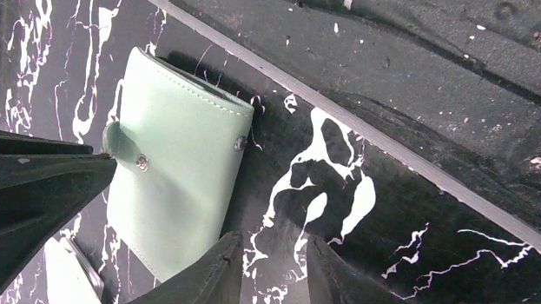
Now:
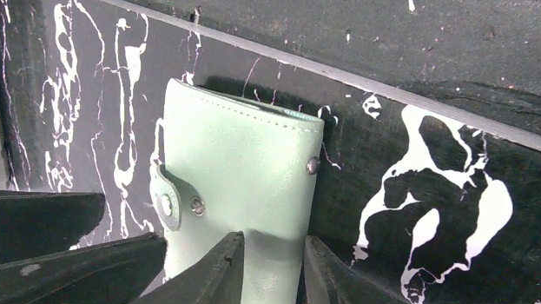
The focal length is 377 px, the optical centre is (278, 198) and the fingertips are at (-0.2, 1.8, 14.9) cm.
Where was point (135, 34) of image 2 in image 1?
out of view
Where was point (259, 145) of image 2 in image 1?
[200, 119]
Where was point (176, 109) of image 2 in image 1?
[135, 75]
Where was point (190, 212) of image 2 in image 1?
[135, 167]
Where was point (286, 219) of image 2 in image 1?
[215, 187]
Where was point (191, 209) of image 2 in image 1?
[136, 165]
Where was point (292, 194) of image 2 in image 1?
[222, 165]
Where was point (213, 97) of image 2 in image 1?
[167, 71]
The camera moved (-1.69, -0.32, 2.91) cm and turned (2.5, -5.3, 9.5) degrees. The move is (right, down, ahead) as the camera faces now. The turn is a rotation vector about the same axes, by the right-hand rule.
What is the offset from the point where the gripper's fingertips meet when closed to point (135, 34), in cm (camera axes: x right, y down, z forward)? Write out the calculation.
Match in image 1: out of view, so can't triangulate
Depth by eye ≈ 18.7 cm
Right of the camera = (x - centre x) · depth / focal length = (135 - 278) · 18.7 / 377 = -7.1 cm
Down from the camera = (y - centre y) · depth / focal length = (34 - 198) · 18.7 / 377 = -8.1 cm
From the fingertips = (right, down, depth) - fingertips = (-7.1, -8.1, 18.7) - (-0.2, 1.8, 14.9) = (-6.9, -9.9, 3.8) cm
Between the fingers? no
